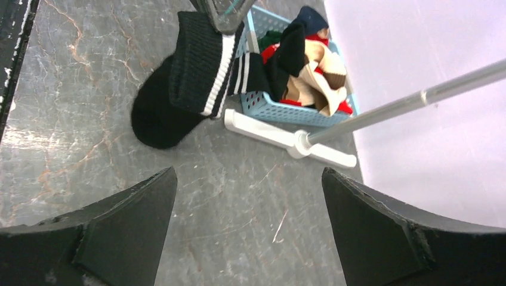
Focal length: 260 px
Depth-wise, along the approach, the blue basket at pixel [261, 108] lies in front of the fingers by 25.1 cm.
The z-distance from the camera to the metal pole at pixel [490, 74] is 30.2 cm.
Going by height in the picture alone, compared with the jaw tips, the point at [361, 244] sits lower.
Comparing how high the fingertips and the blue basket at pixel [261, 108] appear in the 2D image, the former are lower.
